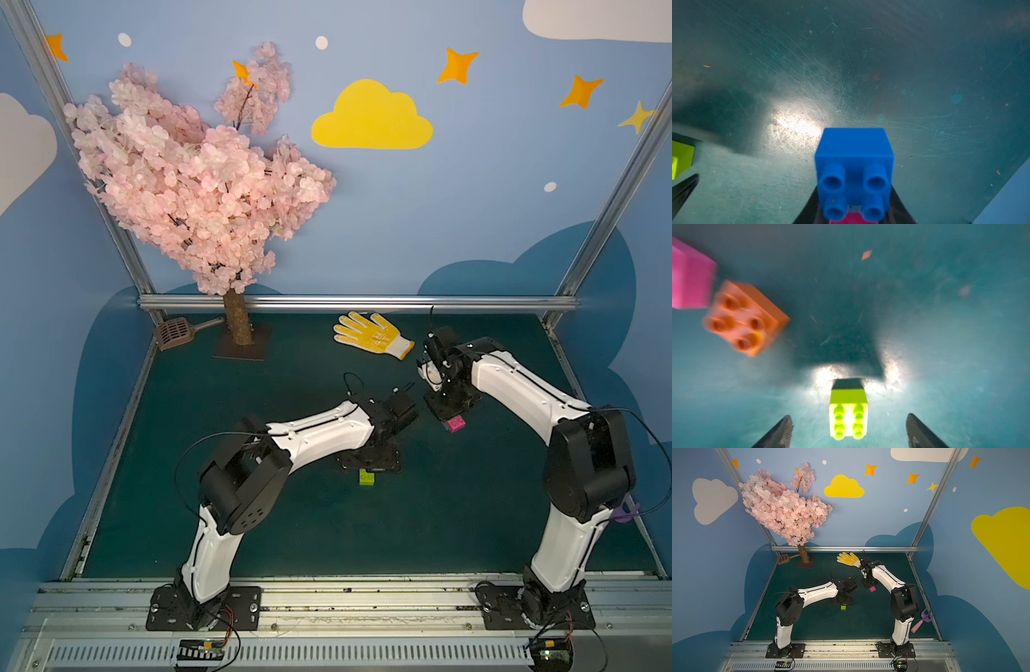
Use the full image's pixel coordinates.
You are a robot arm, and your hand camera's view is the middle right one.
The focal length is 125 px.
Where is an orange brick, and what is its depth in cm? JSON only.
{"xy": [745, 319], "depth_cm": 8.3}
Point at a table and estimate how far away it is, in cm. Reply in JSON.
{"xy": [943, 320], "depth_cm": 10.2}
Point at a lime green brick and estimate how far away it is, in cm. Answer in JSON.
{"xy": [847, 398], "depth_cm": 10.6}
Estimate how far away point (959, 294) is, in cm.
9.6
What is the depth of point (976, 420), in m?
0.14
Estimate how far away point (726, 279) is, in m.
0.09
